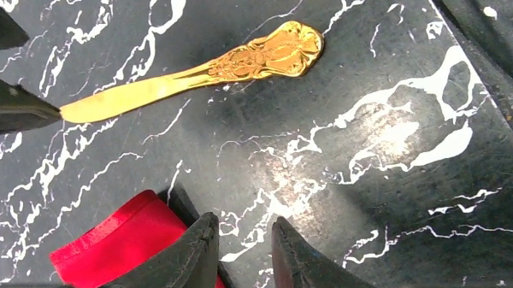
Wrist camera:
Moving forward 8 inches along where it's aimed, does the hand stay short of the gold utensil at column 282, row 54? no
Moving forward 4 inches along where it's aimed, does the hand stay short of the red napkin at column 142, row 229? no
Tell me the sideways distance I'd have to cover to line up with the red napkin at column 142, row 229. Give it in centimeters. left by 6.2 centimeters
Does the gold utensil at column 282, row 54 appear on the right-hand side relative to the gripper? yes
